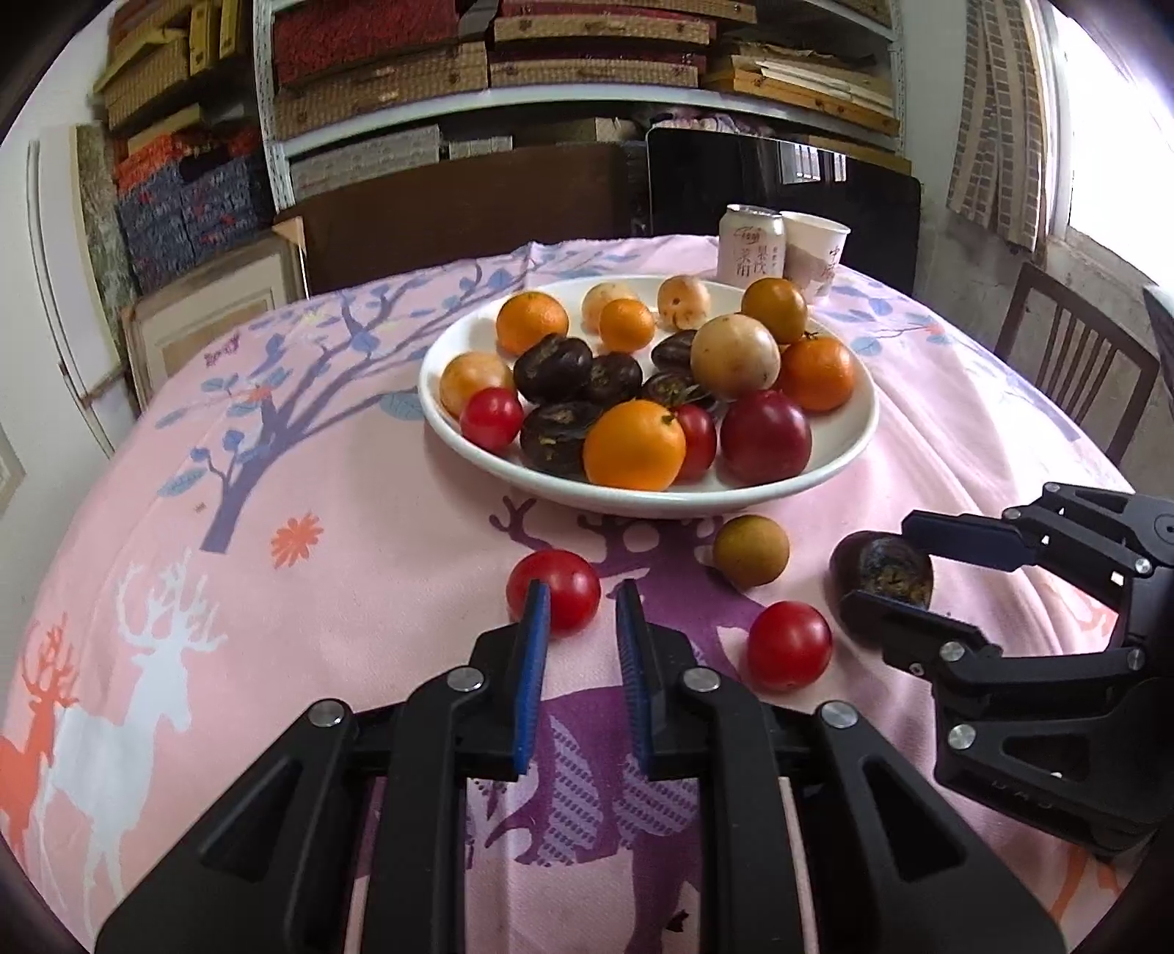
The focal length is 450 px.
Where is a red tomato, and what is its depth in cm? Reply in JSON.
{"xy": [565, 587], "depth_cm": 14.1}
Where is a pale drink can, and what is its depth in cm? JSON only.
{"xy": [749, 245], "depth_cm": 34.3}
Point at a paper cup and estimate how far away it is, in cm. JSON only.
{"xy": [815, 253], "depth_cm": 34.4}
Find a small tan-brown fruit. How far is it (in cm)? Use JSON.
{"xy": [751, 551], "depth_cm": 15.1}
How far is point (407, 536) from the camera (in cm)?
18.8
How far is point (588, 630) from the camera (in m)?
0.153
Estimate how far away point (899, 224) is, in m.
0.993
